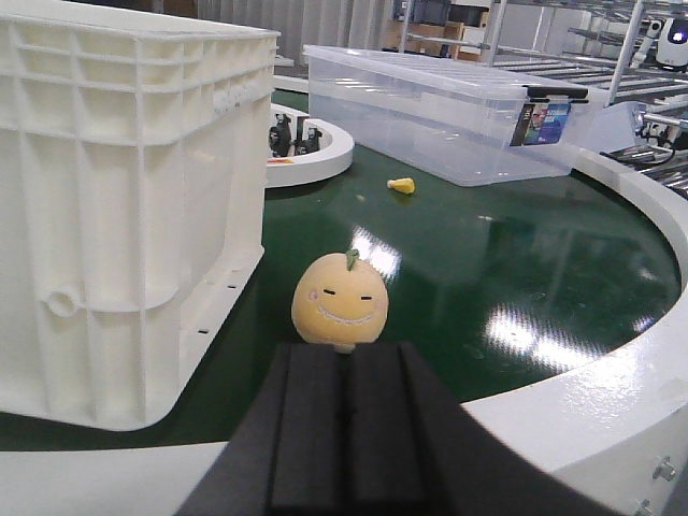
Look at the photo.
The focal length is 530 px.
**Question:** At what distance from the camera does point (185, 446) appear? Answer in a sentence.
**Answer:** Measured from the camera, point (185, 446) is 272 millimeters away.

**Question:** Does point (344, 357) lie farther from the camera than point (239, 254)?
**Answer:** No

**Question:** What distance is point (12, 216) from the camera at? Answer in a sentence.
**Answer:** From where the picture was taken, point (12, 216) is about 261 millimeters away.

**Question:** How much farther into the scene does point (200, 98) lie than point (41, 137)? Answer in a sentence.
**Answer:** From the camera, point (200, 98) is more distant than point (41, 137) by 55 millimeters.

**Question:** Distance from point (344, 357) to point (185, 446)? Answer in a sentence.
**Answer:** The real-world distance between point (185, 446) and point (344, 357) is approximately 199 millimeters.

**Question:** Please tell me the depth of point (145, 238) as seen from the camera. Answer in a sentence.
**Answer:** The depth of point (145, 238) is 271 millimeters.

